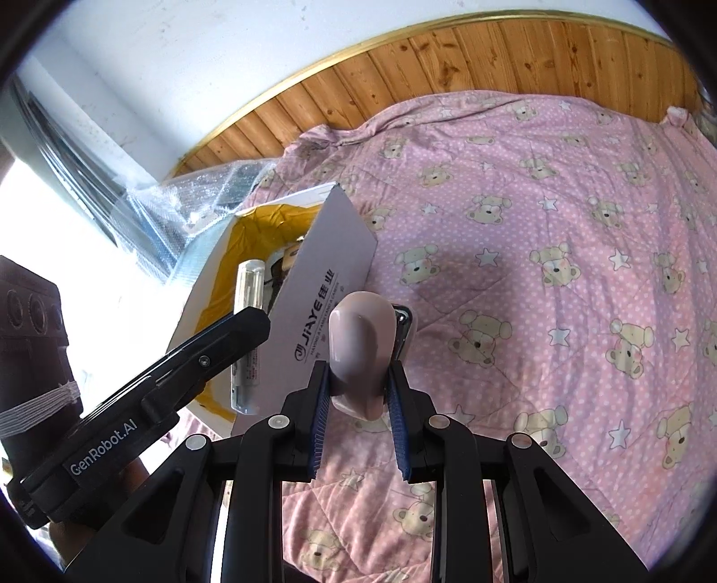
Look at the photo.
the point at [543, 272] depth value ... 10.2 in
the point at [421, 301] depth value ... 12.7 in
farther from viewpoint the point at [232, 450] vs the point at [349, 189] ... the point at [349, 189]
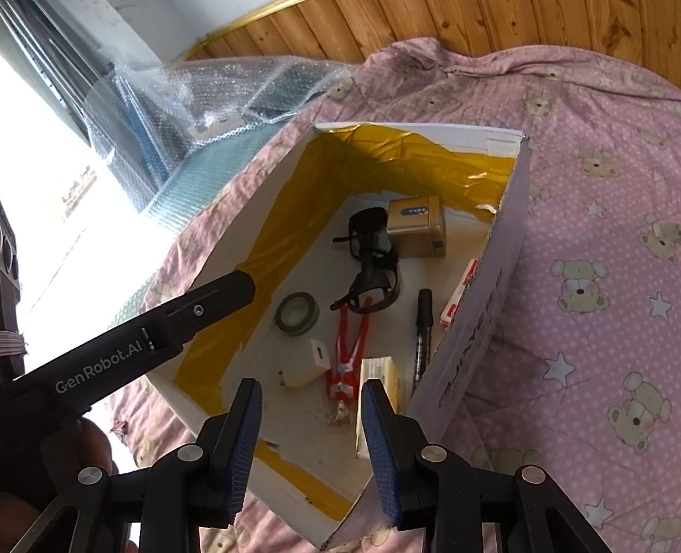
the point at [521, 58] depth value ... 16.1 in
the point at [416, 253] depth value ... 13.3 in
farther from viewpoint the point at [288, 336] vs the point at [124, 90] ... the point at [124, 90]
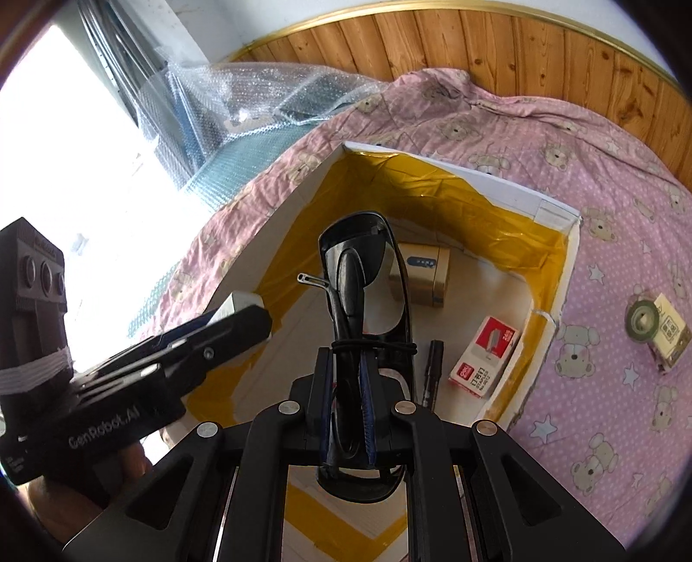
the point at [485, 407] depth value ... 7.6 in
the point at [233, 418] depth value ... 10.0 in
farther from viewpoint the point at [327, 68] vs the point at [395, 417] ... the point at [327, 68]
